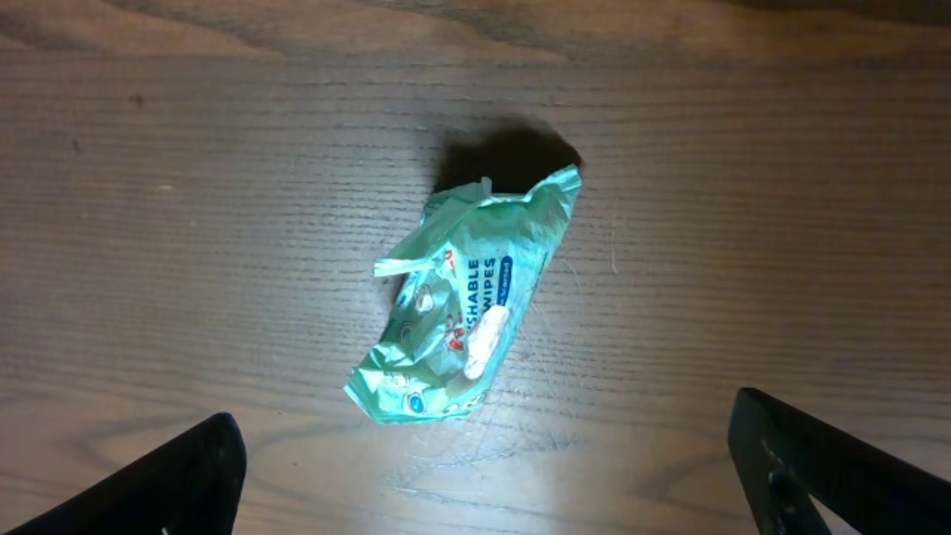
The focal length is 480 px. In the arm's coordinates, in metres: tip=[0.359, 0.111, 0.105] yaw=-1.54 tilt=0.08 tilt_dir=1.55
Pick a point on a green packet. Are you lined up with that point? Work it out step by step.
Green packet: at (473, 257)
Going straight down, the gripper lands at: (489, 284)
Error right in the picture: about -0.006 m
Error up in the picture: about 0.009 m
Picture right, in the arm's axes = (cos(yaw), sin(yaw)) = (cos(-1.54), sin(-1.54)) = (0.031, -1.000)
Picture up, in the arm's axes = (-sin(yaw), cos(yaw)) = (1.000, 0.031)
Move = error right * picture right + error up * picture up = -0.006 * (0.031, -1.000) + 0.009 * (1.000, 0.031) = (0.009, 0.006) m
New position = tip + move = (0.359, 0.111) + (0.009, 0.006) = (0.368, 0.117) m
Length of the move = sqrt(0.009^2 + 0.006^2) = 0.011 m
Lined up (within 0.02 m)? 0.011 < 0.02, so yes
